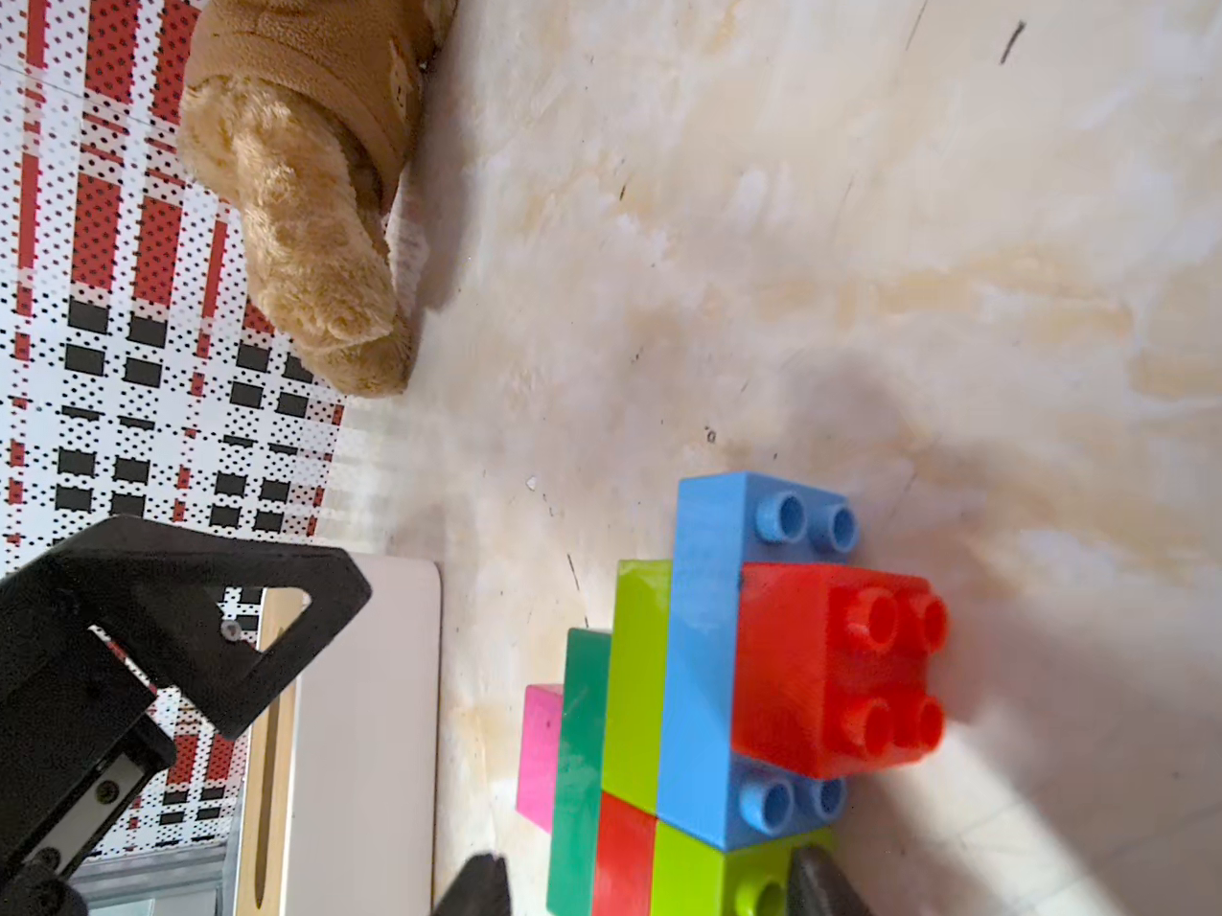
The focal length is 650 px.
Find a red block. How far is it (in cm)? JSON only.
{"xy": [840, 631], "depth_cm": 10.6}
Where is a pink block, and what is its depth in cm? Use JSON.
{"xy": [540, 744], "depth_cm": 16.8}
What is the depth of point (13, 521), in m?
0.509
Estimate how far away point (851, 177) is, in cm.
14.8
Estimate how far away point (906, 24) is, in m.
0.141
